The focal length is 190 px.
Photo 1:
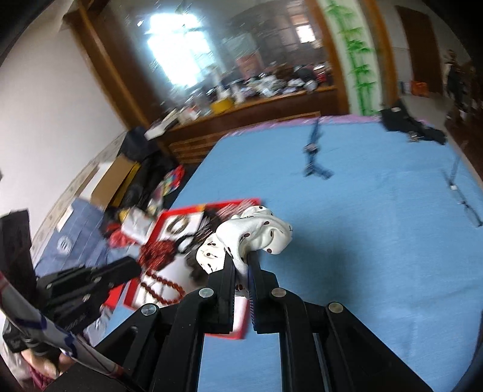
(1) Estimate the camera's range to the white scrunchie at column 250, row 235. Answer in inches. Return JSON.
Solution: {"result_in": 4.4}
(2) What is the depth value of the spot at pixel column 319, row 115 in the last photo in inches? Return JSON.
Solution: {"result_in": 27.2}
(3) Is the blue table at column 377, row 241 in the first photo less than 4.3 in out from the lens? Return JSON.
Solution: {"result": false}
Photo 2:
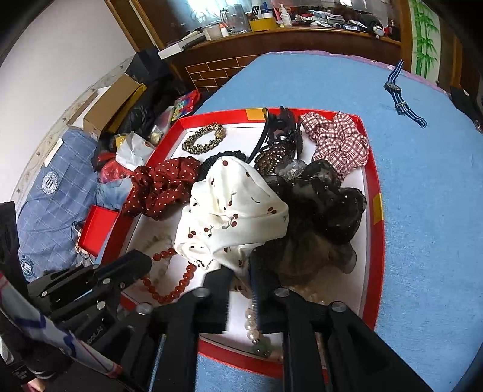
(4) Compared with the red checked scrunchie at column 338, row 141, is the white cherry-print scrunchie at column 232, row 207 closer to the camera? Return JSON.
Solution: {"result": true}
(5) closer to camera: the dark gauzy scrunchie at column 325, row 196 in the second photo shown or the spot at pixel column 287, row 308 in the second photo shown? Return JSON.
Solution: {"result": "spot at pixel column 287, row 308 in the second photo shown"}
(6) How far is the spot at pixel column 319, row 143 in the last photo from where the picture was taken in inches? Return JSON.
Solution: {"result_in": 6.3}
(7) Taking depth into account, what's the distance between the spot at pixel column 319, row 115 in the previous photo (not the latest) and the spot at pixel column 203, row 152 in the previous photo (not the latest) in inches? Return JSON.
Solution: {"result_in": 28.2}
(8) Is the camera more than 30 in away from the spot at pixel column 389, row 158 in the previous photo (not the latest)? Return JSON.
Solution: {"result": false}
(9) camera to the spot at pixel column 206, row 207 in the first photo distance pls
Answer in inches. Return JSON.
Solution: {"result_in": 15.7}
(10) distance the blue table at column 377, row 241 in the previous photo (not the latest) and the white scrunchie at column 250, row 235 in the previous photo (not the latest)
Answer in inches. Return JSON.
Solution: {"result_in": 10.0}
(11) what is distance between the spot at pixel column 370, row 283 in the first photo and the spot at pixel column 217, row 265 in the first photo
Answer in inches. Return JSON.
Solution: {"result_in": 9.3}
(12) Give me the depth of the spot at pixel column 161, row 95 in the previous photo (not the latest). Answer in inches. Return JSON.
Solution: {"result_in": 44.0}
